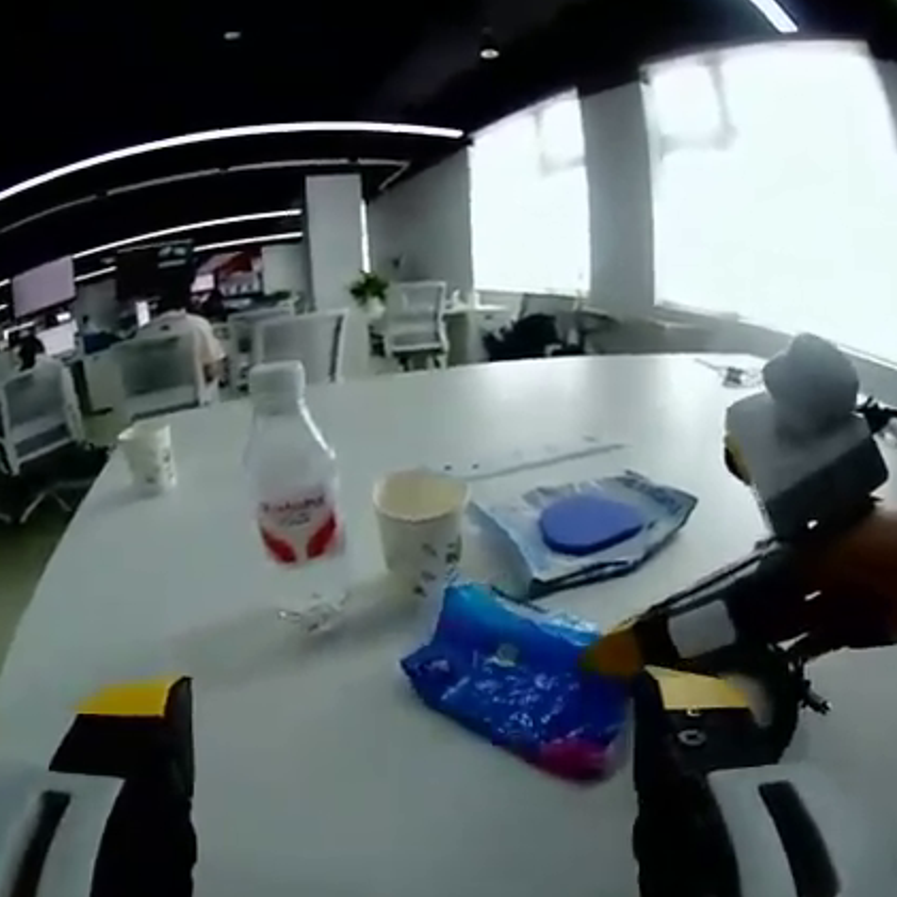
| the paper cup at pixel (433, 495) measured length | 4 in. |
